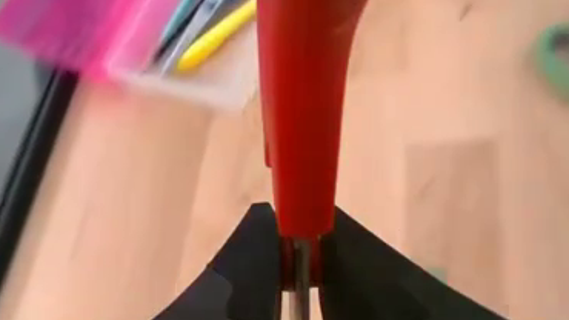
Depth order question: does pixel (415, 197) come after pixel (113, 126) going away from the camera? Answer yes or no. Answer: no
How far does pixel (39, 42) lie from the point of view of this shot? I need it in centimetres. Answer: 42.2 cm
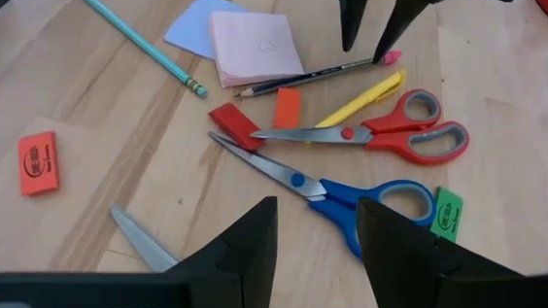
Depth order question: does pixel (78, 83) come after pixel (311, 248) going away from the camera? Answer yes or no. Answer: yes
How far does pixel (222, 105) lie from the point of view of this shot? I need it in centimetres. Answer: 25.9 cm
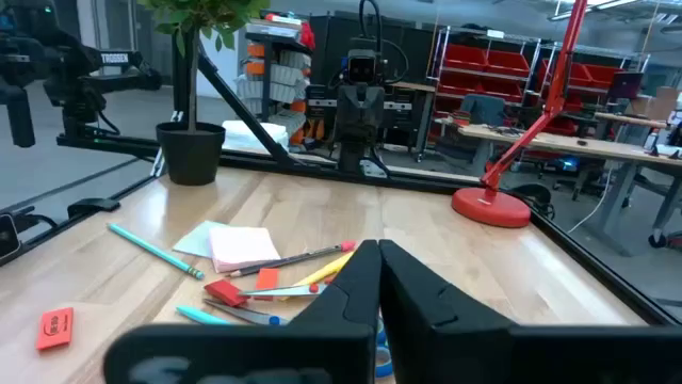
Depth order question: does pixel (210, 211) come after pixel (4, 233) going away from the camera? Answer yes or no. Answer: yes
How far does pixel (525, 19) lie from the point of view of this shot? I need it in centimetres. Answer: 457.2 cm
